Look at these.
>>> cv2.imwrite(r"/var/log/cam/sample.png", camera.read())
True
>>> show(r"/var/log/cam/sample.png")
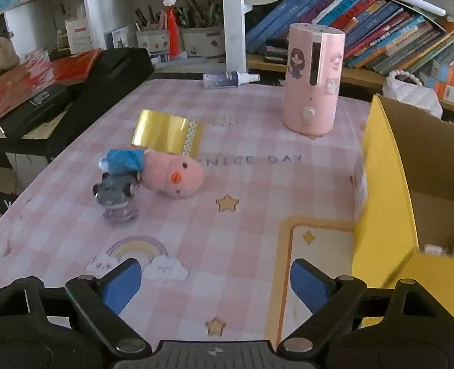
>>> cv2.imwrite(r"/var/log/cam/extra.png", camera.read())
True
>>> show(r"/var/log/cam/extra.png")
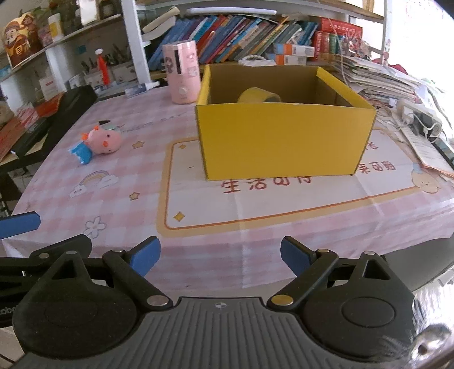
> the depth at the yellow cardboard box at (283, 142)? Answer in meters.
~0.257 m
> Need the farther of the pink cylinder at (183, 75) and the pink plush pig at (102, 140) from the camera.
The pink cylinder
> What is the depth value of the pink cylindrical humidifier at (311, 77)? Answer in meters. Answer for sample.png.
~0.364 m
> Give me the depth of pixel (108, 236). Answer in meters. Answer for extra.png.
~0.251 m
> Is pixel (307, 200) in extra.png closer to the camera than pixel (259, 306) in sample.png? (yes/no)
No
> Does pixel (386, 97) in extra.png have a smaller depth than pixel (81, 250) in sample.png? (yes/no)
No
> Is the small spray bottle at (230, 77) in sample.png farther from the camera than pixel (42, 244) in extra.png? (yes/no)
Yes
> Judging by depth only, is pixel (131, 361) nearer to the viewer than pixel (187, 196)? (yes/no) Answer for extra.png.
Yes
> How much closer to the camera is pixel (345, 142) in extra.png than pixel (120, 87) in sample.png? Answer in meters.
0.303 m
